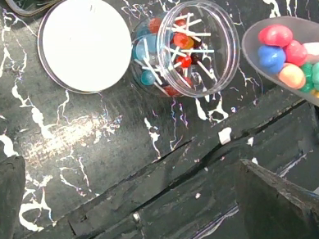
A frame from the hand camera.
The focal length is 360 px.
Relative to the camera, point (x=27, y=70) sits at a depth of 28.6 cm.
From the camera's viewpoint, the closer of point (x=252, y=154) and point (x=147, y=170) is point (x=147, y=170).
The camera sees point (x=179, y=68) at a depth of 34.9 cm.
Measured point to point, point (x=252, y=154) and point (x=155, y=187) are 13.8 cm apart.
